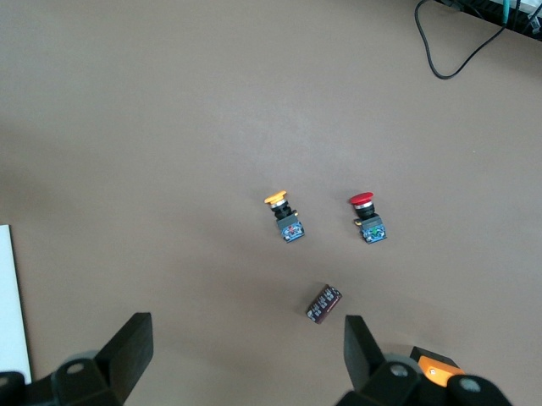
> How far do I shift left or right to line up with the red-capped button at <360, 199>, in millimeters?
Roughly 153 millimeters right for the red-capped button at <360, 199>.
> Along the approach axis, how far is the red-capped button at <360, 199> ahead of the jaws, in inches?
That'd be 14.2 inches.
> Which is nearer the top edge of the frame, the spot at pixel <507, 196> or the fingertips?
The spot at pixel <507, 196> is closer to the top edge than the fingertips.
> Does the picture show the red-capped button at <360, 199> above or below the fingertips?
The red-capped button at <360, 199> appears above the fingertips in the picture.
